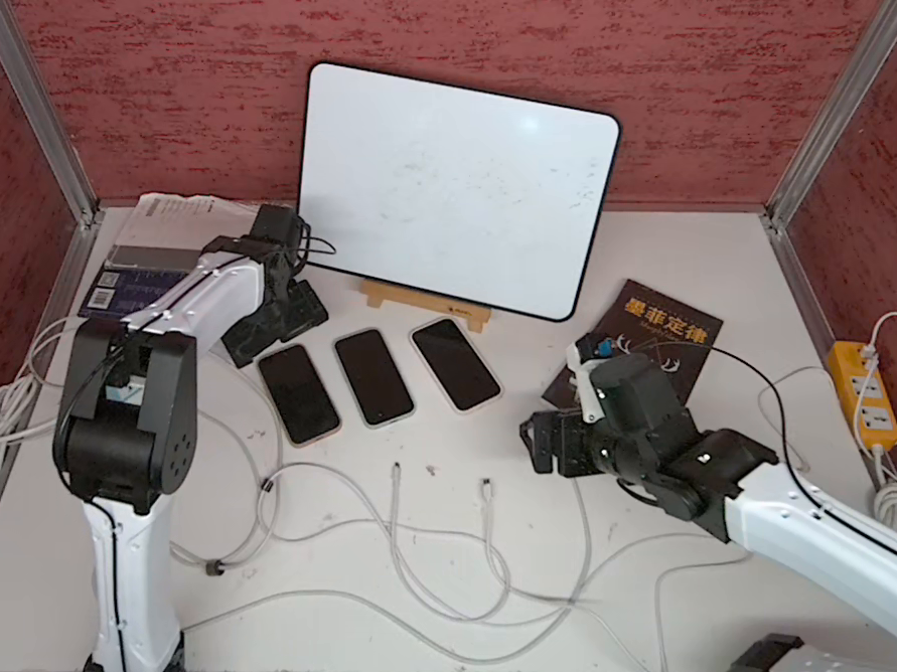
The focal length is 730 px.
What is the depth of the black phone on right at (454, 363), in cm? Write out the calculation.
Physical size ≈ 15.0 cm
Endpoints: (424, 322), (483, 404)
Size in pixels = √((483 - 424)² + (404 - 322)²) = 101 px
Distance from the camera = focal length × physical size / size in pixels = 730 × 15.0 / 101 = 108.4 cm
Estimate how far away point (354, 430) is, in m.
0.97
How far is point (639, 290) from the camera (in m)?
1.10
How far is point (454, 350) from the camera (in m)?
1.04
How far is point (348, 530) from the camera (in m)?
0.88
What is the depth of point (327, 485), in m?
0.91
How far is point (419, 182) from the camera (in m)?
1.00
